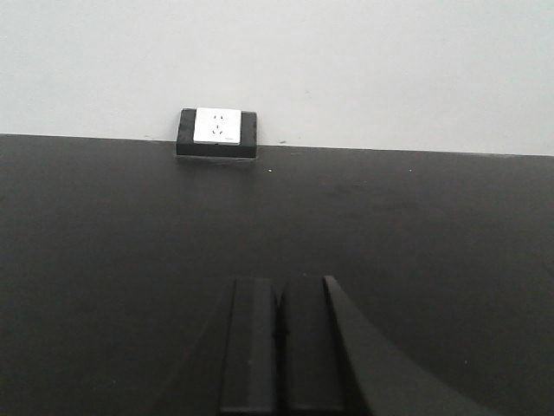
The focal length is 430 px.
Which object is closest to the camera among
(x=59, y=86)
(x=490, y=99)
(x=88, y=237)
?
(x=88, y=237)

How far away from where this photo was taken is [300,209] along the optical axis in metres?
0.604

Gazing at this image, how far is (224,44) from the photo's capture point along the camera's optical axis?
793 millimetres

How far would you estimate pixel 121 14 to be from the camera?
763 mm

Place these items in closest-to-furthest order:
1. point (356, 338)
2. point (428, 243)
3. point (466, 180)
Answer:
point (356, 338) → point (428, 243) → point (466, 180)

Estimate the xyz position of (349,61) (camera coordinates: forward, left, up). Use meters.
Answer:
(0.817, -0.138, 0.252)

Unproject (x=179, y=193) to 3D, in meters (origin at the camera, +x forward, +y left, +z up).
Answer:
(0.628, 0.143, 0.000)

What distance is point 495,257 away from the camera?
51.0 centimetres

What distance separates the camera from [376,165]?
79.5cm

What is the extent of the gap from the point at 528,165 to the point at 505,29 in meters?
0.263

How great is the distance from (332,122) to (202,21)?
1.022 feet

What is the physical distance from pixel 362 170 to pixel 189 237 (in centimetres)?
37.4

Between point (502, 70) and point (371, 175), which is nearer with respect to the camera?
point (371, 175)

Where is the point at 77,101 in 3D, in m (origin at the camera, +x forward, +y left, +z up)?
(0.820, 0.379, 0.174)

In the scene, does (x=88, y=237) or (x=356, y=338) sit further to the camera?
(x=88, y=237)

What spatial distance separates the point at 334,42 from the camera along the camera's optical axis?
803 mm

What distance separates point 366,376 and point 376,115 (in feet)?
2.731

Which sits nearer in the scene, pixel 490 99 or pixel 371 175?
pixel 371 175

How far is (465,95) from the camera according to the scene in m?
0.856

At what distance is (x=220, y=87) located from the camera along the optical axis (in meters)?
0.825

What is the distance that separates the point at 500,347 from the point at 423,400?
0.364 metres

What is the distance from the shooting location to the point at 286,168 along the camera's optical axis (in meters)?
0.754

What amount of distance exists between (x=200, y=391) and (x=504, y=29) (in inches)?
36.20
